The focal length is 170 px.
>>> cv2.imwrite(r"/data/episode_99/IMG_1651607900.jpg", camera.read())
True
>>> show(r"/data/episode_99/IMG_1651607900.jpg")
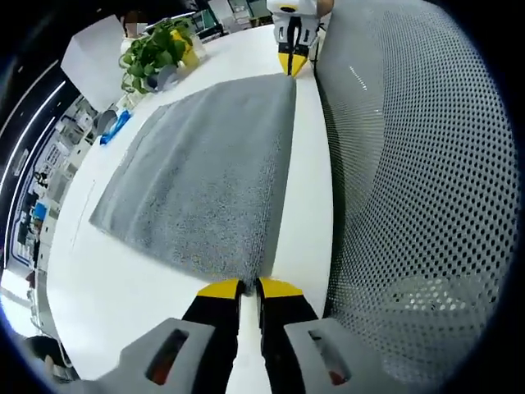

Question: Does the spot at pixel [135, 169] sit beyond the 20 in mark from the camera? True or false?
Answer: false

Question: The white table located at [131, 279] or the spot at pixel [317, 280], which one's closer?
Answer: the spot at pixel [317, 280]

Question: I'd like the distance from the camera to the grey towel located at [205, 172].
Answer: 7.5 in

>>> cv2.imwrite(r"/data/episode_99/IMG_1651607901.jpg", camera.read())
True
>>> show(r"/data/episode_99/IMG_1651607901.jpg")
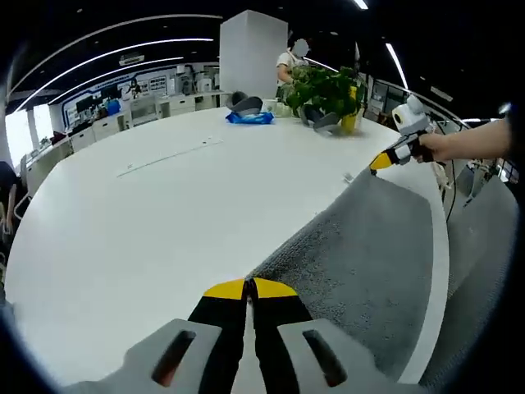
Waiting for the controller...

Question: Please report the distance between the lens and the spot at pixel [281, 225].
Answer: 8.1 in

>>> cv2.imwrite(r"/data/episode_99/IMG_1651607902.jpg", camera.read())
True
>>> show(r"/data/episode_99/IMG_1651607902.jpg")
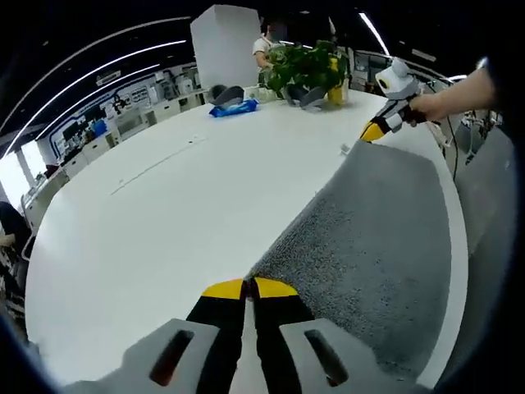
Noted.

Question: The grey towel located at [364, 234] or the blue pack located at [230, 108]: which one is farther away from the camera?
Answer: the blue pack

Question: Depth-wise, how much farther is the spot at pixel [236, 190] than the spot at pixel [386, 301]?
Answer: 5.6 in

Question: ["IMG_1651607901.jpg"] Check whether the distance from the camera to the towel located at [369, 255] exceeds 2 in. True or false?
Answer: true

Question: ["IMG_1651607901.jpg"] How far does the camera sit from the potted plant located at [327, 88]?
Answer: 20.5 in

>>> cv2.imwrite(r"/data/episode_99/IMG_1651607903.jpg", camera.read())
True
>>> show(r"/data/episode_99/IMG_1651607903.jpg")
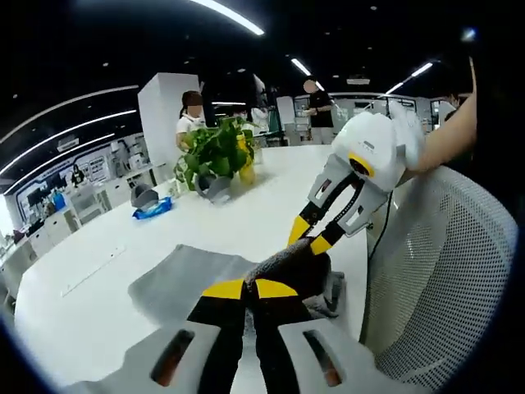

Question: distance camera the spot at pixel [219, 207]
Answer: 22.6 in

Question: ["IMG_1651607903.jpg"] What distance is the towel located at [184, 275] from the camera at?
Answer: 11.6 in

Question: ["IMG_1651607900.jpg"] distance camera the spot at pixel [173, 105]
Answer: 13.8 in

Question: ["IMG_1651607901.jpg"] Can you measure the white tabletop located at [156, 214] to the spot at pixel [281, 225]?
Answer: 6.6 in

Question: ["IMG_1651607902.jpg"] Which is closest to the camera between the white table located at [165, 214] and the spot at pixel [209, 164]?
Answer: the white table located at [165, 214]

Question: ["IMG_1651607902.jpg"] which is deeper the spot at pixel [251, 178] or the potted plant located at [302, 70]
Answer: the potted plant located at [302, 70]

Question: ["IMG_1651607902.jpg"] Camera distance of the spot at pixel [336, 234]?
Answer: 5.4 in

